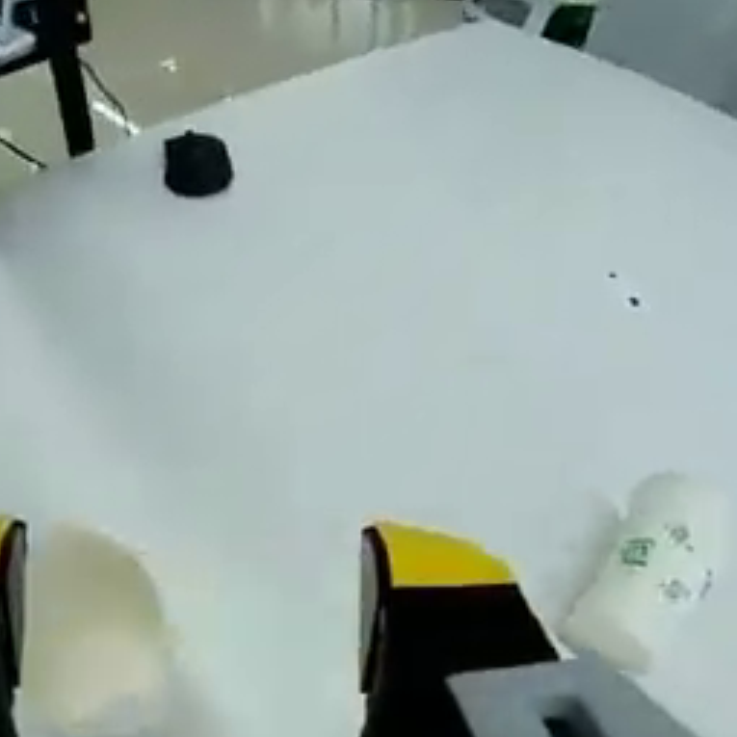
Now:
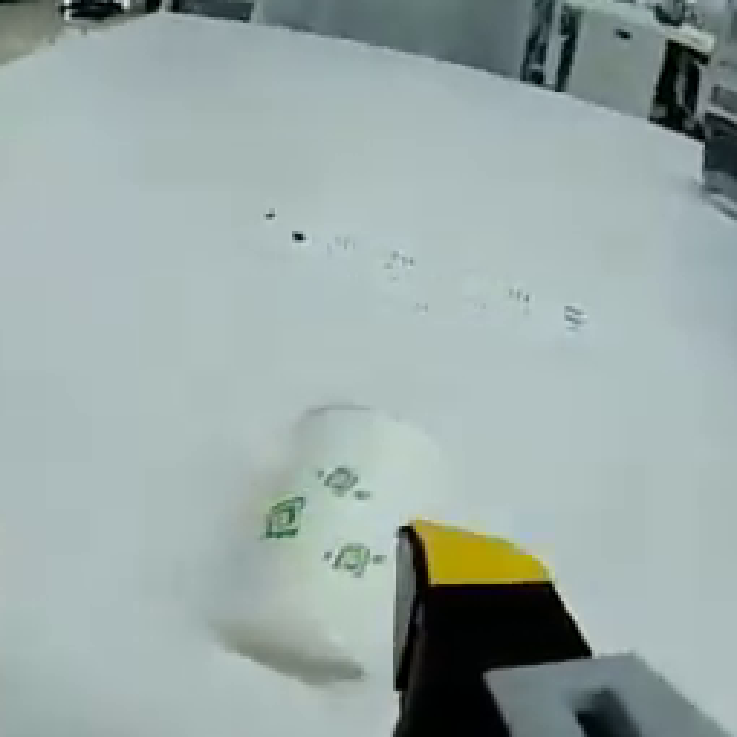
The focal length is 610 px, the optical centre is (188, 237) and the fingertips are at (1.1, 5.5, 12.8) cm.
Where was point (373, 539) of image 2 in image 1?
[688, 579]
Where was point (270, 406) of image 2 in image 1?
[613, 458]
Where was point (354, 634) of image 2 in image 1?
[665, 648]
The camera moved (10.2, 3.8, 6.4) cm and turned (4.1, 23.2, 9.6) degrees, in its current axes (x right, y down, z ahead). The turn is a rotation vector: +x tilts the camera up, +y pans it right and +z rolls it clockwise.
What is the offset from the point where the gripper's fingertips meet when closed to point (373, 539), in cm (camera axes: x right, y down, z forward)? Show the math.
Same point in image 1: (688, 579)
Lens distortion: too large to triangulate
Estimated depth ≈ 18.8 cm
Right of the camera ≈ 6.5 cm
Down from the camera ≈ 10.6 cm
From the fingertips = (right, down, depth) - fingertips = (6.5, 10.6, 18.8) - (1.1, 5.5, 12.8) = (5.4, 5.1, 6.0) cm
Between the fingers? no
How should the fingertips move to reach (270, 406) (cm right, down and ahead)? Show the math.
Same point in image 1: (613, 458)
Lens distortion: too large to triangulate
Estimated depth ≈ 29.4 cm
Right of the camera ≈ 4.1 cm
Down from the camera ≈ 8.4 cm
From the fingertips = (right, down, depth) - fingertips = (4.1, 8.4, 29.4) - (1.1, 5.5, 12.8) = (3.0, 2.9, 16.6) cm
Between the fingers? no
